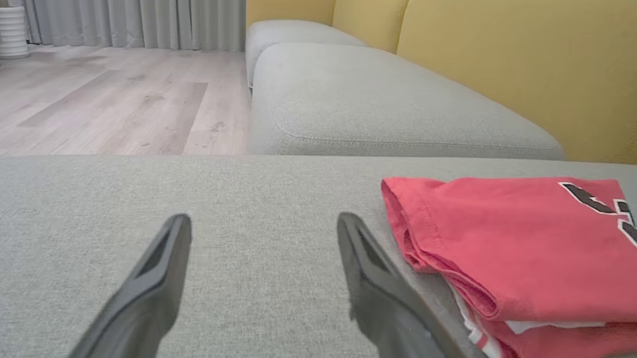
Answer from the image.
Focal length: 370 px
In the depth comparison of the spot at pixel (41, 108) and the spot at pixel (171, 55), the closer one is the spot at pixel (41, 108).
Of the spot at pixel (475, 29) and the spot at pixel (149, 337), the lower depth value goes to the spot at pixel (149, 337).
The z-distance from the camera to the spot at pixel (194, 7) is 3272 millimetres.
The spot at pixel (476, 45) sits 1112 millimetres from the camera.
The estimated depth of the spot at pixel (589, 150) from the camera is 758 millimetres.
